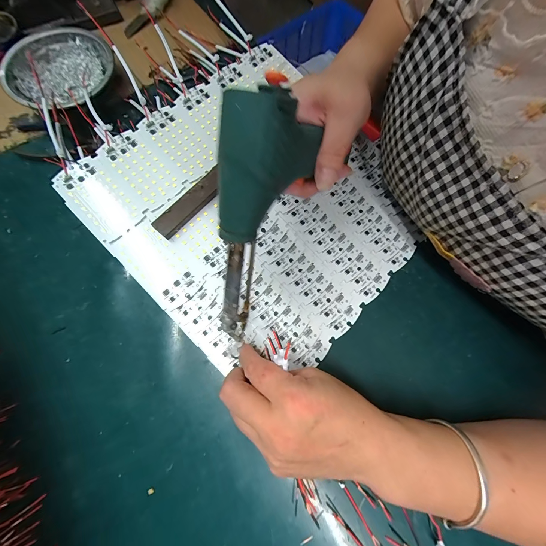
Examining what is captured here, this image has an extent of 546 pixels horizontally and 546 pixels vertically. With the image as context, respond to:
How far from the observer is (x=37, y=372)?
0.253 m

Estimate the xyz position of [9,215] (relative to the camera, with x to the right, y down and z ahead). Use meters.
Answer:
(-0.303, -0.066, 0.298)

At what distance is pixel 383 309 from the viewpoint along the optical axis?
0.910 feet

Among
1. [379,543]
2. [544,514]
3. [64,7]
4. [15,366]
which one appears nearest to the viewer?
[544,514]

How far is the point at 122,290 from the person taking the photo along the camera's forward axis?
11.00 inches

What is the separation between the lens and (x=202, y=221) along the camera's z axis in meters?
0.266

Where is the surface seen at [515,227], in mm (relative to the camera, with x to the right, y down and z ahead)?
(155, -29, 165)

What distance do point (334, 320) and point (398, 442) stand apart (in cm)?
11.6

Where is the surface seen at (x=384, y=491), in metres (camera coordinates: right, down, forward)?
(0.079, 0.155, 0.184)

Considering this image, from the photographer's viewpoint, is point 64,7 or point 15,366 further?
point 64,7

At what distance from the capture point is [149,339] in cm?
26.5

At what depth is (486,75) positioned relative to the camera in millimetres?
168

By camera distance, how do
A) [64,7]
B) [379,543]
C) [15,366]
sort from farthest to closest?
[64,7] > [15,366] > [379,543]

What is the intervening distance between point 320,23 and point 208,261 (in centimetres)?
150.0

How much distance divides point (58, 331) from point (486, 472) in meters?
0.384

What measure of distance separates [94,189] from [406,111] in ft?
0.977

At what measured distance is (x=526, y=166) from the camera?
0.538ft

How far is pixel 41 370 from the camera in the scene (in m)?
0.254

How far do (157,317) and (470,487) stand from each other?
0.944 ft

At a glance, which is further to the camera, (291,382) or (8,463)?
(8,463)

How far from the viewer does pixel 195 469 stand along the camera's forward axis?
0.765ft

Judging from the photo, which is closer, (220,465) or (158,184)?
(220,465)

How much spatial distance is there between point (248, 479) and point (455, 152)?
1.035 feet
